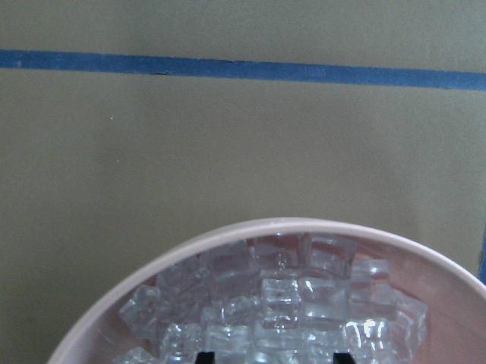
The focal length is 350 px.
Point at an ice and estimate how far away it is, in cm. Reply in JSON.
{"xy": [324, 307], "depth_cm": 17.2}
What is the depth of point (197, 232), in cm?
21.4
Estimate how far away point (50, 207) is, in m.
0.208
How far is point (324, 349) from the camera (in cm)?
16.9
